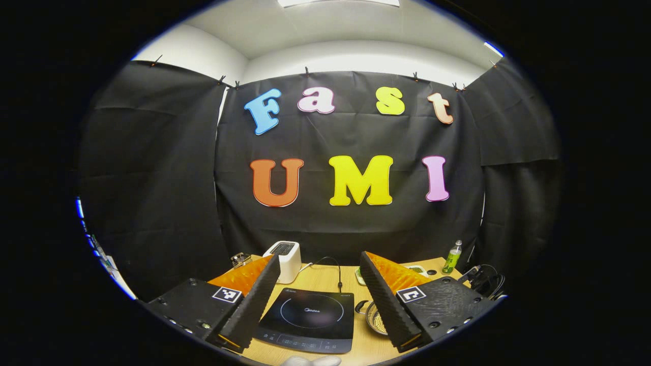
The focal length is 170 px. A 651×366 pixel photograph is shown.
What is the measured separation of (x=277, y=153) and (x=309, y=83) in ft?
1.808

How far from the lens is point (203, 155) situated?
741 millimetres

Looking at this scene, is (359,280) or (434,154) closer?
(359,280)

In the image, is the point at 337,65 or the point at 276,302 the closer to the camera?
the point at 276,302

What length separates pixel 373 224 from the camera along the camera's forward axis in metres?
0.769

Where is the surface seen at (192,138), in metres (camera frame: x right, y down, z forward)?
(-0.755, -0.307, 0.664)

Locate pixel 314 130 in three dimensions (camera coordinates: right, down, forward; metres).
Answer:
(-0.054, -0.331, 0.811)

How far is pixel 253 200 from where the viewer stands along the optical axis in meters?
0.833

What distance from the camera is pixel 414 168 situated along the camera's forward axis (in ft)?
2.474

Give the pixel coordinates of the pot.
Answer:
[375,319]

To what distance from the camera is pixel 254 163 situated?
0.832 m

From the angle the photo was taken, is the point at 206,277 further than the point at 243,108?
No

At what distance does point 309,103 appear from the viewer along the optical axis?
819 mm

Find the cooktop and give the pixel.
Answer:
[307, 317]

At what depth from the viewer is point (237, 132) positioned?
85.4cm

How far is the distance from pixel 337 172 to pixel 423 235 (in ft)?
2.029

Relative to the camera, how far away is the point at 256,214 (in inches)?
32.69

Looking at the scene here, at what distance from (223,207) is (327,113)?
34.49 inches

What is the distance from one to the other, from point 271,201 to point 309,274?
0.462m
